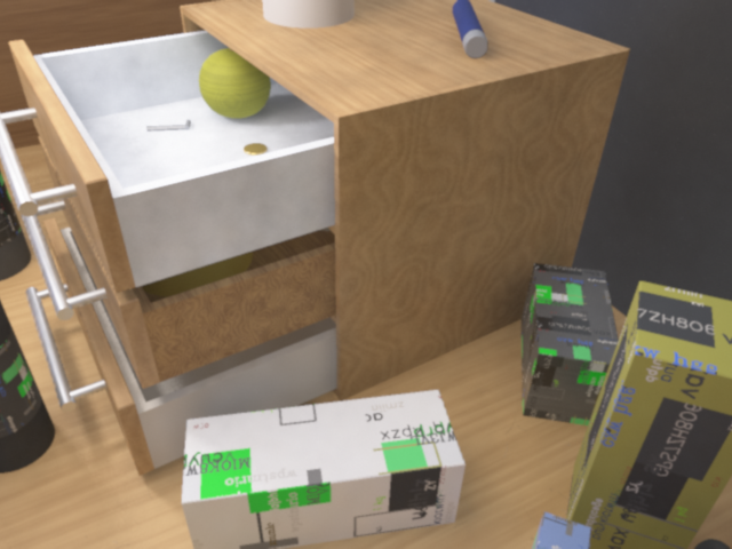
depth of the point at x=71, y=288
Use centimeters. 54.0 cm.
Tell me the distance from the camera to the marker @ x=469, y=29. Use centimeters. 49.5 cm.
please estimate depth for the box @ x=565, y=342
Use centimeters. 51.2 cm.
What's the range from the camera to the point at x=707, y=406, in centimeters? 34.3 cm.
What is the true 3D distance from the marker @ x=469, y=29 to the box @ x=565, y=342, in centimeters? 26.1 cm.
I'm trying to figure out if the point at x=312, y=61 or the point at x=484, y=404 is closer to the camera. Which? The point at x=312, y=61.
